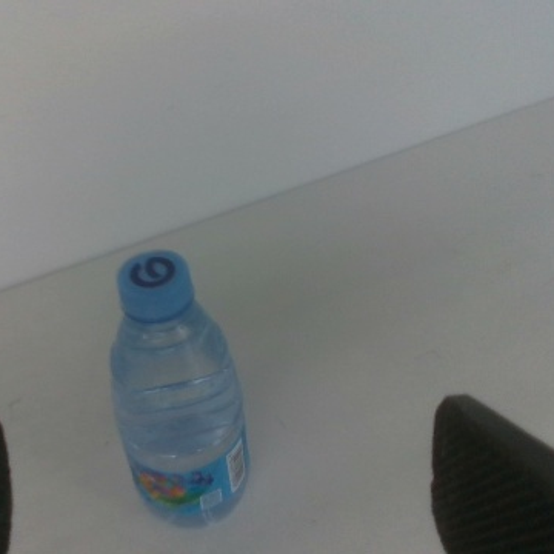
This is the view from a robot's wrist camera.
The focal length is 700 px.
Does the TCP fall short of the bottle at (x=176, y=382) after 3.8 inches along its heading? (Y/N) Y
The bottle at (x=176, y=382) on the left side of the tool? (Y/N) Y
